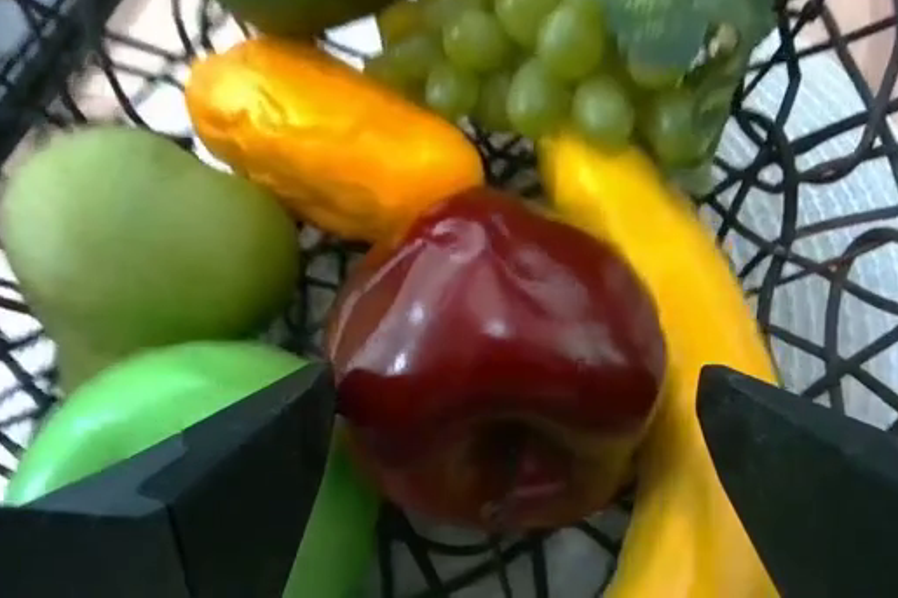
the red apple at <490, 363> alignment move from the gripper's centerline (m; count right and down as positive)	[-0.01, -0.01]
